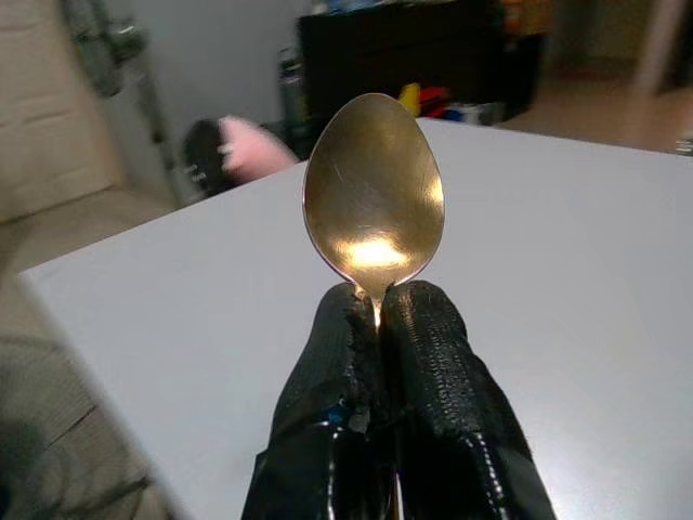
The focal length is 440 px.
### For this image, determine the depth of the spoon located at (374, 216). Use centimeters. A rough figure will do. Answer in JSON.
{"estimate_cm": 12}

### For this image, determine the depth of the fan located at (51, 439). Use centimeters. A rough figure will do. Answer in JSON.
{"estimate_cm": 89}

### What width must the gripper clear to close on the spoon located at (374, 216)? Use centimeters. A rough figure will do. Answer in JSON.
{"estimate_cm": 4}

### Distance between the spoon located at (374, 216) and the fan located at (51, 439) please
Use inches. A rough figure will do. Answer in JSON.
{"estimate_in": 41}

